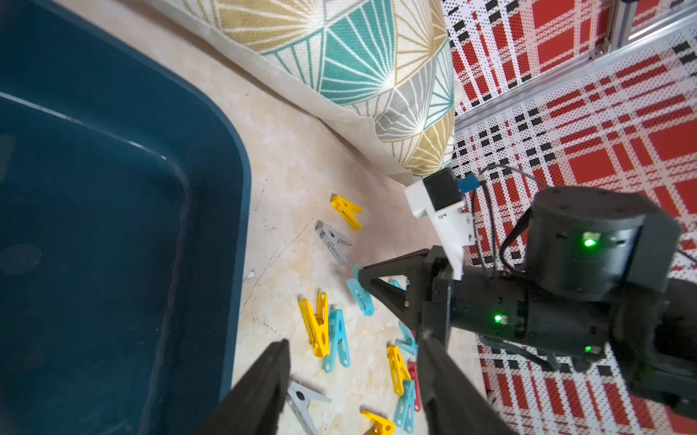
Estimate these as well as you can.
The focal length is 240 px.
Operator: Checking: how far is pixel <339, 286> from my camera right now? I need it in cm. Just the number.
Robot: 29
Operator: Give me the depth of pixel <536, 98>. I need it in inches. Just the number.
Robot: 28
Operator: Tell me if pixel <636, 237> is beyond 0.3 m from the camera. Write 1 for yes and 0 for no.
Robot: 0
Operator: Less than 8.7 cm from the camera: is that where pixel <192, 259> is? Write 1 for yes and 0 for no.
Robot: 0
